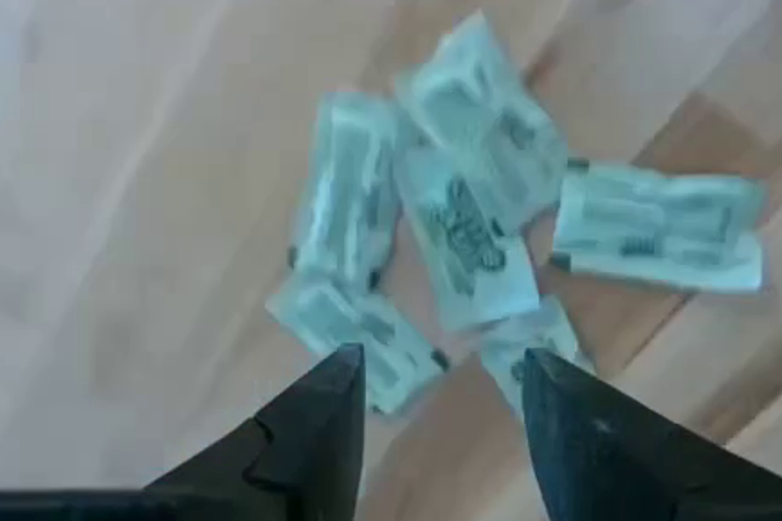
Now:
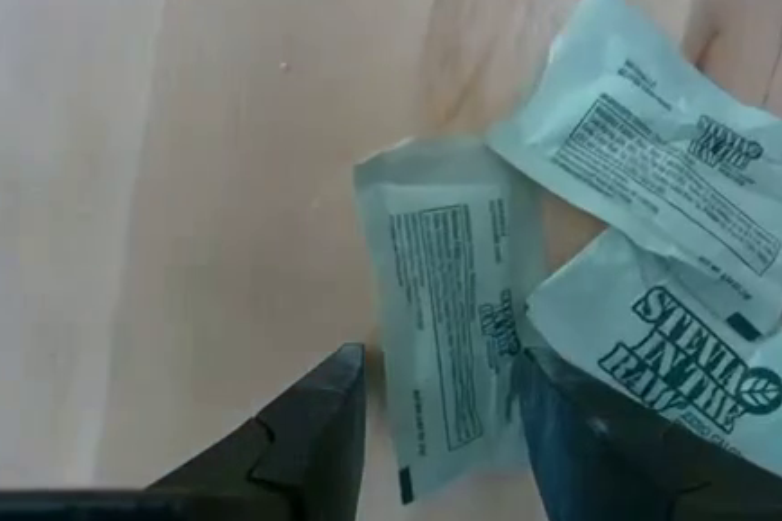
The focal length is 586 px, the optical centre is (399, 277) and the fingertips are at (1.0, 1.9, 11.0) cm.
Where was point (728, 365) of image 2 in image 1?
[482, 237]
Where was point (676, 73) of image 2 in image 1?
[501, 80]
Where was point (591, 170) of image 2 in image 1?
[442, 118]
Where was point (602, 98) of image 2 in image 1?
[459, 80]
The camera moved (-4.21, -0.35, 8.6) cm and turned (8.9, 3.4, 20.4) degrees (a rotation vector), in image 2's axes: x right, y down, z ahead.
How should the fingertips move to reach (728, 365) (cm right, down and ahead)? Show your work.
Same point in image 1: (482, 237)
Lens distortion: small
Without the rotation = (482, 237) rotated by (-8.9, -3.4, -20.4) degrees = (444, 306)
Parallax in x = 444 - 728 = -284 px
Pixels from centre = 444 - 399 = 45 px
Depth = (focal length * move right - pixels from centre * move ahead) / parallax = (586 * (-4.21) - 45 * 8.6) / (-284) = (-2467.06 - 387) / (-284) = -2854.06 / (-284) = 10.0 cm
Right of the camera = (x - centre x) * depth / focal length = (728 - 399) * 10.0 / 586 = 5.6 cm
Down from the camera = (y - centre y) * depth / focal length = (365 - 277) * 10.0 / 586 = 1.5 cm
From the fingertips = (right, down, depth) - fingertips = (5.6, 1.5, 10.0) - (1.0, 1.9, 11.0) = (4.6, -0.4, -1.0) cm
Between the fingers? maybe
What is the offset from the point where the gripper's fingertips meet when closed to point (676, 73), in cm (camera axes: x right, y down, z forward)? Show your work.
Same point in image 1: (501, 80)
Lens distortion: small
Without the rotation = (501, 80) rotated by (-8.9, -3.4, -20.4) degrees = (407, 160)
Parallax in x = 407 - 676 = -269 px
Pixels from centre = 407 - 399 = 8 px
Depth = (focal length * move right - pixels from centre * move ahead) / parallax = (586 * (-4.21) - 8 * 8.6) / (-269) = (-2467.06 - 68.8) / (-269) = -2535.86 / (-269) = 9.4 cm
Right of the camera = (x - centre x) * depth / focal length = (676 - 399) * 9.4 / 586 = 4.4 cm
Down from the camera = (y - centre y) * depth / focal length = (73 - 277) * 9.4 / 586 = -3.3 cm
From the fingertips = (right, down, depth) - fingertips = (4.4, -3.3, 9.4) - (1.0, 1.9, 11.0) = (3.4, -5.2, -1.6) cm
Between the fingers? no
